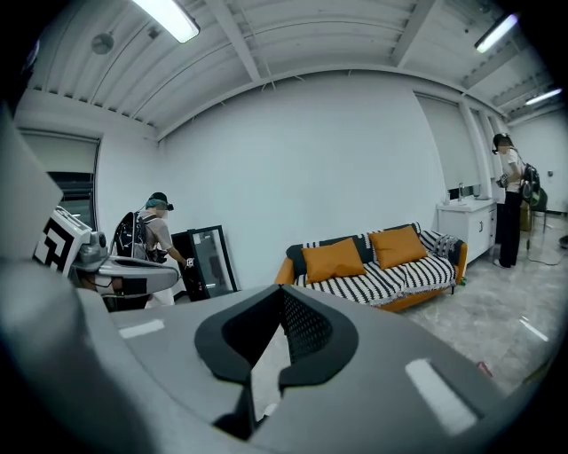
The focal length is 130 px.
Q: Give the pixel coordinates of the black-and-white striped sofa.
A: (390, 285)
Q: how far away is the spot at pixel (322, 243) from the camera in this shot
A rough figure will do. Reply in plain English.
A: About 136 centimetres.
